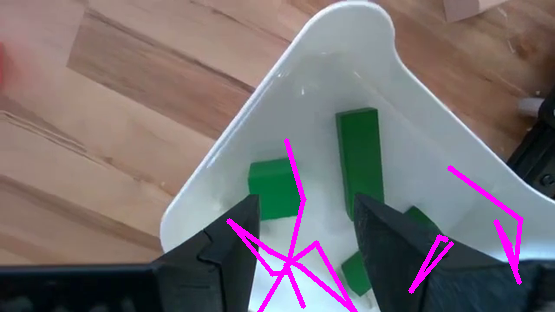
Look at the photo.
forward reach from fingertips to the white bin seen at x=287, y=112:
0.096m
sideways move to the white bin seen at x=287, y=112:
left by 0.008m
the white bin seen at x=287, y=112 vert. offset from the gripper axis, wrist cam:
up by 0.015m
